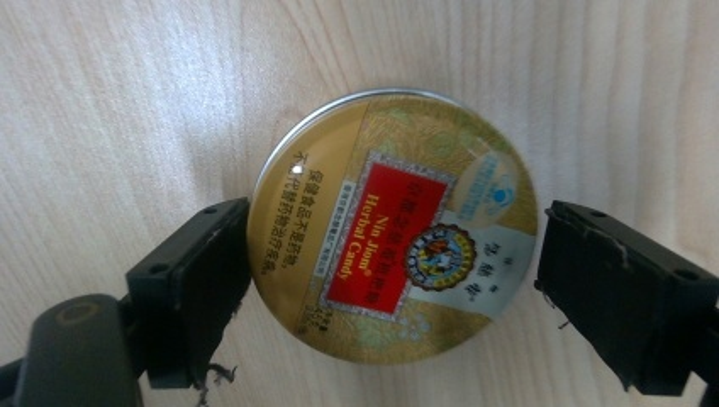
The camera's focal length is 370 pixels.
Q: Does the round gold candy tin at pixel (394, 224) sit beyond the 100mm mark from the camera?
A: no
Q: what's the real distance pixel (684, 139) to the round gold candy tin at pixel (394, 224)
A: It's about 98mm.
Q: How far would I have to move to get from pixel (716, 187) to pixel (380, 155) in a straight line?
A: Straight line: 117mm.
